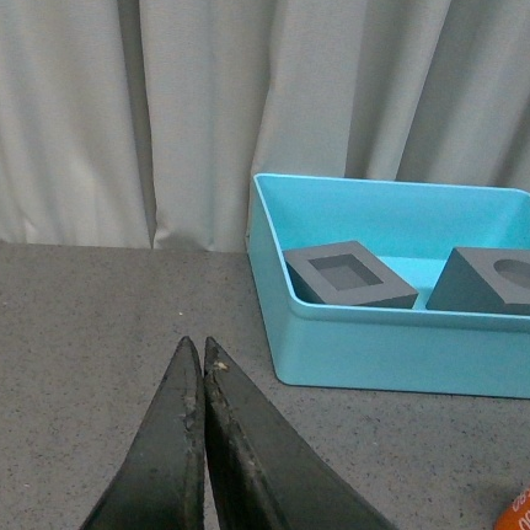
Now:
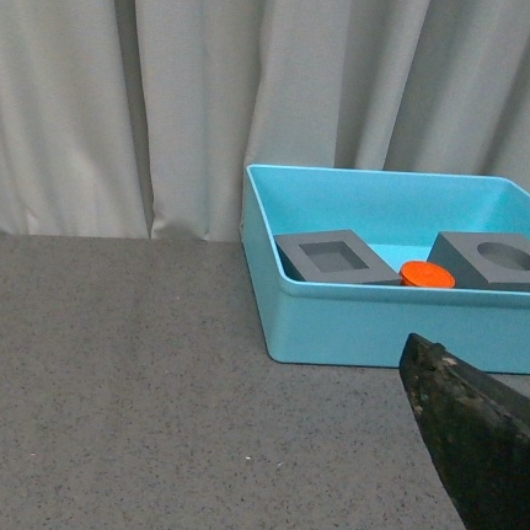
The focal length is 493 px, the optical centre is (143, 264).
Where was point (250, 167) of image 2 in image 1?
[257, 176]
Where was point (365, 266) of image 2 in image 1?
[378, 280]
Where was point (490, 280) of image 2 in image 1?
[507, 302]
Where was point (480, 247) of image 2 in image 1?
[496, 265]
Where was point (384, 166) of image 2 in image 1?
[397, 175]
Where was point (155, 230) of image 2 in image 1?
[157, 240]
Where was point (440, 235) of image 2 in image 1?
[455, 251]
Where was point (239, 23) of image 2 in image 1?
[248, 27]
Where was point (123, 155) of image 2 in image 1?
[125, 162]
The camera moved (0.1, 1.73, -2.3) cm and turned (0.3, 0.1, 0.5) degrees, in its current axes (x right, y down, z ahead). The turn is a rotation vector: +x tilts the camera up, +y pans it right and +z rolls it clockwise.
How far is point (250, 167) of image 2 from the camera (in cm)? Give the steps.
In image 1: (257, 176)
Lens distortion: small
Corrected for the turn = (257, 176) rotated by (-0.3, -0.1, -0.5) degrees = (255, 178)
Disparity in y = 178 - 167 = 11 px
Pixels from centre = 178 - 264 = -86 px
Depth = (focal length * move down - pixels from centre * move ahead) / disparity = (493 * 1.73 - (-86) * (-2.3)) / 11 = (852.89 - 197.8) / 11 = 655.09 / 11 = 59.6 cm
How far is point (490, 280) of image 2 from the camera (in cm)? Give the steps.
In image 1: (507, 302)
Lens distortion: small
Corrected for the turn = (507, 302) rotated by (-0.3, -0.1, -0.5) degrees = (506, 301)
Disparity in y = 301 - 280 = 21 px
Pixels from centre = 301 - 264 = 37 px
Depth = (focal length * move down - pixels from centre * move ahead) / disparity = (493 * 1.73 - 37 * (-2.3)) / 21 = (852.89 - (-85.1)) / 21 = 937.99 / 21 = 44.7 cm
